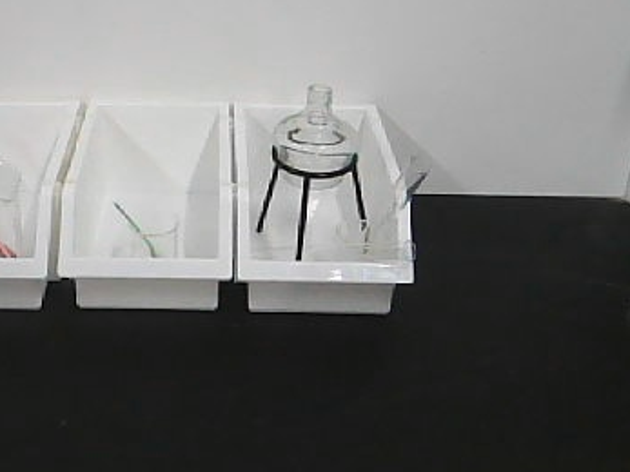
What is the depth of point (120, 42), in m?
0.947
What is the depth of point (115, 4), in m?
0.927
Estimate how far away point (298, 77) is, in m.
0.956
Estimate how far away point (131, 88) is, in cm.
96.5
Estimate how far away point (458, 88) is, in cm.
95.8
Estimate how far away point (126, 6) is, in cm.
92.9
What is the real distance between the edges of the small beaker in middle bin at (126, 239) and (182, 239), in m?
0.058
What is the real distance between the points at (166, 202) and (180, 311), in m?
0.192
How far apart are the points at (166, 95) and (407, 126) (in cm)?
26.5
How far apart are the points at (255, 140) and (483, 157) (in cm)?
25.7
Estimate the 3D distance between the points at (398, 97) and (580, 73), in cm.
19.6
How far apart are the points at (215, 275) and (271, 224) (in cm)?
17.3
